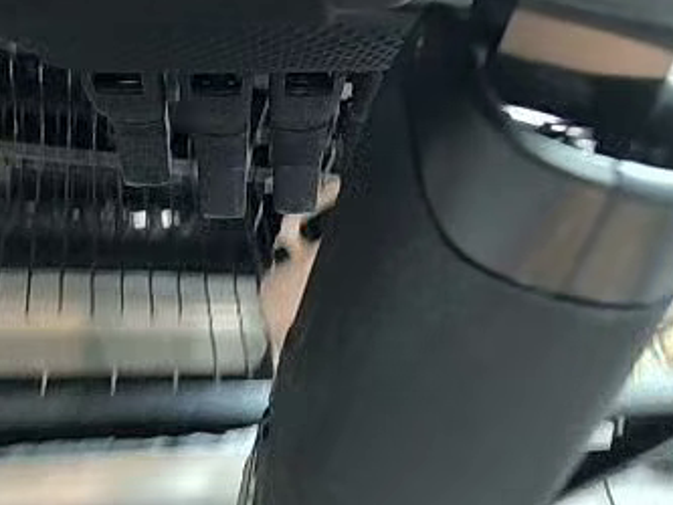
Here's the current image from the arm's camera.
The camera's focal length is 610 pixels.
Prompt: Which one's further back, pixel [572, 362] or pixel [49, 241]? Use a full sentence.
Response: Depth comparison of pixel [572, 362] and pixel [49, 241]: the farther is pixel [49, 241].

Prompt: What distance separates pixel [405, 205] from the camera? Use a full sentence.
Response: Pixel [405, 205] is at a depth of 2.5 inches.

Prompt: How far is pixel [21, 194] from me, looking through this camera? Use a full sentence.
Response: Measured from the camera, pixel [21, 194] is 20.5 inches away.

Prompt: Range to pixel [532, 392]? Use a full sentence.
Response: The photo places pixel [532, 392] at a depth of 2.7 inches.

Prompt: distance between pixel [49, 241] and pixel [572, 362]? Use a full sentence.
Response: A string stretched from pixel [49, 241] to pixel [572, 362] would measure 21.2 inches.

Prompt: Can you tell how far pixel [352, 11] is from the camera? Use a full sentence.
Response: The range from the camera to pixel [352, 11] is 2.5 inches.

